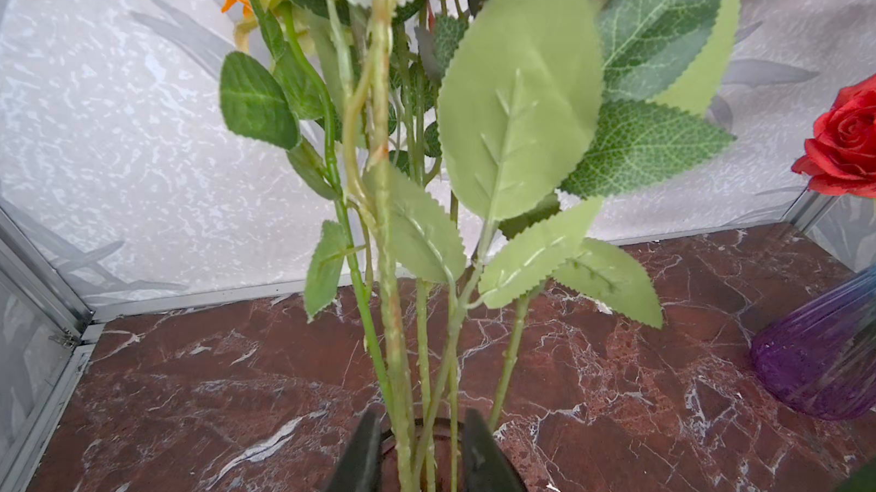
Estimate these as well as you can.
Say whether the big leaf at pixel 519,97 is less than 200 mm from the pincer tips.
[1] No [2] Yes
2
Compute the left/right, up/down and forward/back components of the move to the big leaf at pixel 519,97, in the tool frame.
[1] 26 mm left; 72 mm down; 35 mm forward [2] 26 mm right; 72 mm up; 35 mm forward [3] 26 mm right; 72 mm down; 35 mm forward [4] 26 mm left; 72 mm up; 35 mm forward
2
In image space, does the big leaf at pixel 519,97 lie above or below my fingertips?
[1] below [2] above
2
